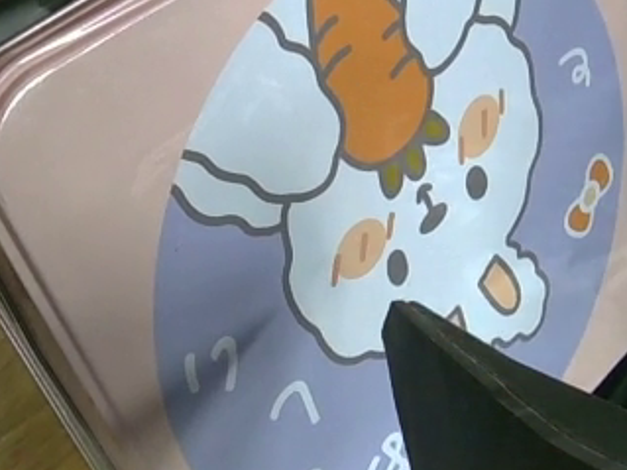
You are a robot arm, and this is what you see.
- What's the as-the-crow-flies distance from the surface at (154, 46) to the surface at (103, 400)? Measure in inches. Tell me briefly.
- Around 2.7 inches.
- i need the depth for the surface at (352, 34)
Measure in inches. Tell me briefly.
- It's about 6.5 inches away.
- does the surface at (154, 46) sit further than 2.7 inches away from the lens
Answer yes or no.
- yes
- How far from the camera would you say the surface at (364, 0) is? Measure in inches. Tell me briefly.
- That's 6.4 inches.
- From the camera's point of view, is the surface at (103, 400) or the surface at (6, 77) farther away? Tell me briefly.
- The farther one is the surface at (103, 400).
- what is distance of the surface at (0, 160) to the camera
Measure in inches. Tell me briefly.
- Roughly 4.8 inches.
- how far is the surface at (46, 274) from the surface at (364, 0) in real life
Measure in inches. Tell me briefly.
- My estimate is 3.4 inches.
